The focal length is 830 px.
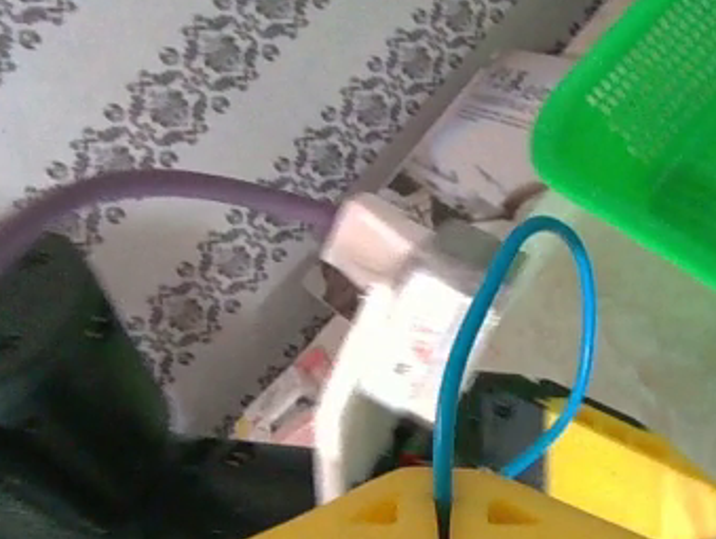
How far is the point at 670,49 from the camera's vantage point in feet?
1.75

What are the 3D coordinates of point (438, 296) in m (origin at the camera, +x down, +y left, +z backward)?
(0.006, -0.019, -0.192)

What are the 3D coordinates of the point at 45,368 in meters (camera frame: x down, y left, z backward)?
(0.021, 0.067, -0.188)

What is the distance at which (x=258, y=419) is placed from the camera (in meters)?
0.66

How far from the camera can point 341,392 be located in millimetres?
205

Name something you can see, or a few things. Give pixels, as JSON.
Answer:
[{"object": "blue cable", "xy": [461, 345]}]

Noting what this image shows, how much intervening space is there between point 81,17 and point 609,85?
1.239ft

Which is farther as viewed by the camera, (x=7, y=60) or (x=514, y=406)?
(x=7, y=60)

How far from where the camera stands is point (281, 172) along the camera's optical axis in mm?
721

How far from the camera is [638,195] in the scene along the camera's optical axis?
0.55 m

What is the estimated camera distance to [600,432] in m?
0.26

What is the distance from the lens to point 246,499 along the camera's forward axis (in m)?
0.23

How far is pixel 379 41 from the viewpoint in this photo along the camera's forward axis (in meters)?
0.71

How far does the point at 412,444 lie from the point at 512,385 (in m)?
0.05

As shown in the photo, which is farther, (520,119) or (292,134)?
(292,134)

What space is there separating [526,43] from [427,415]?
25.57 inches

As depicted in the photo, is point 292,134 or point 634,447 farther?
point 292,134

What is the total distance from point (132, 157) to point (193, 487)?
463 millimetres
